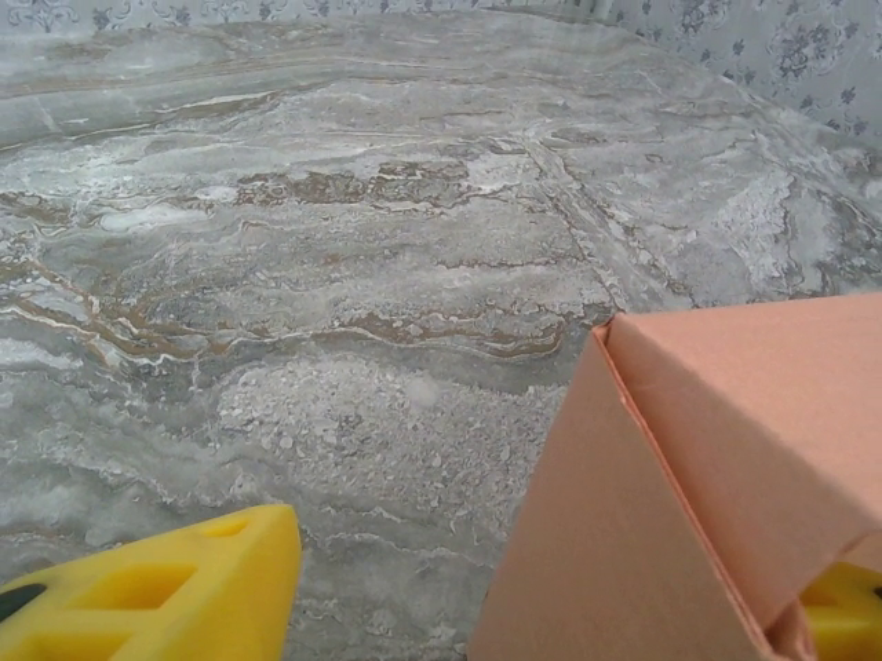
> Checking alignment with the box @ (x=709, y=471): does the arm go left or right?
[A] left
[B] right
B
